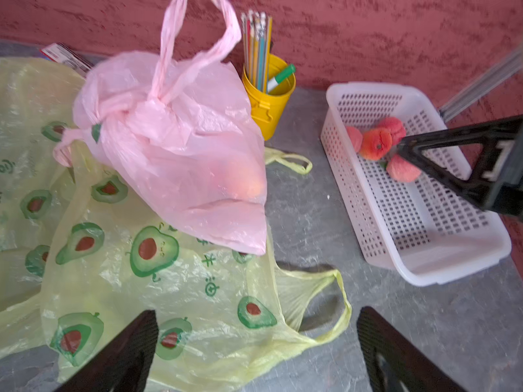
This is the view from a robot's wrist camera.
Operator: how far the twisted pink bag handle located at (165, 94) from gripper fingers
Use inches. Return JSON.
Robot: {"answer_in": 7.1}
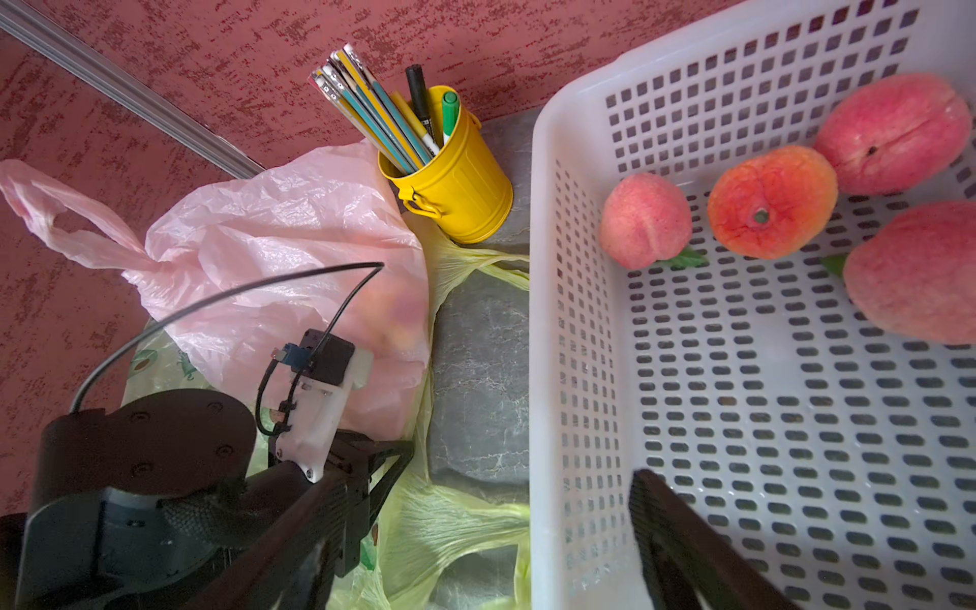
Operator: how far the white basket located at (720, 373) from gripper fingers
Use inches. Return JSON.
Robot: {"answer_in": 8.6}
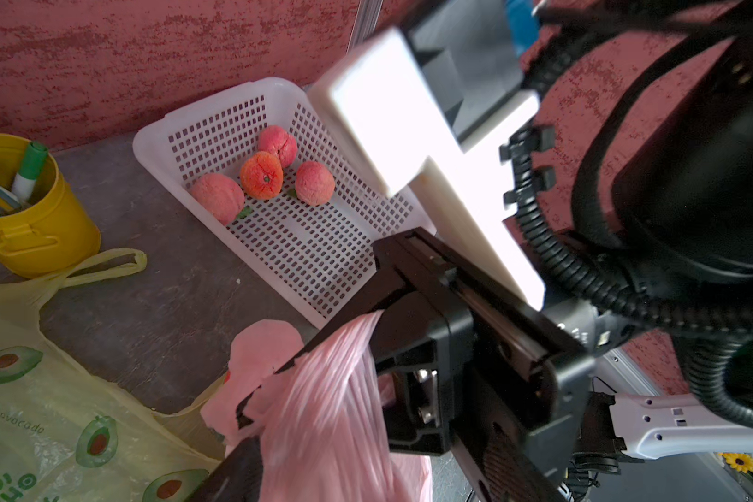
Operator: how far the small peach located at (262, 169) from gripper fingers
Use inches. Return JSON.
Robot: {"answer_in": 17.5}
